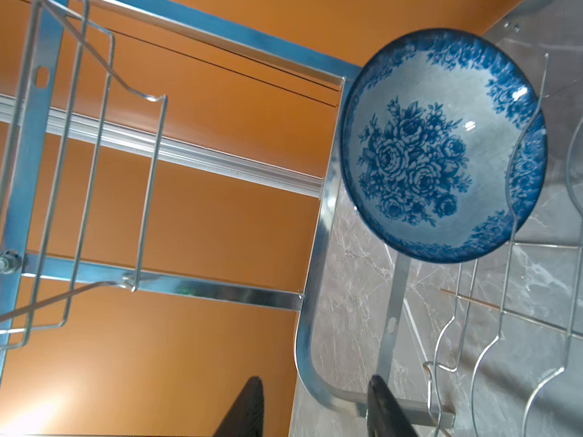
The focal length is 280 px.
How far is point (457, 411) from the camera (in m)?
0.228
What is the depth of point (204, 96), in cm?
48.7
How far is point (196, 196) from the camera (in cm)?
72.0
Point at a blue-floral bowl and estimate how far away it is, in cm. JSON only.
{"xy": [438, 148], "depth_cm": 19.1}
